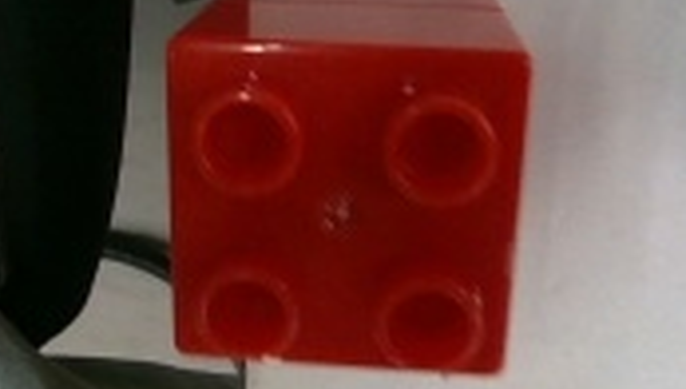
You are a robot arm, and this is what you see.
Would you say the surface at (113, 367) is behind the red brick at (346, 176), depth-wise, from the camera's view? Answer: yes
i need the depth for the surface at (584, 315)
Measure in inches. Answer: It's roughly 4.8 in from the lens.
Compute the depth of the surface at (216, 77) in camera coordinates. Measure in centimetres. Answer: Maybe 7.2 cm.
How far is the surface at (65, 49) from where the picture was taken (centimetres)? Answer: 25.2 cm.
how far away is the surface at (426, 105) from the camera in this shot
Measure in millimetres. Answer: Somewhere near 70 mm.
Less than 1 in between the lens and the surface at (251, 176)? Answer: no
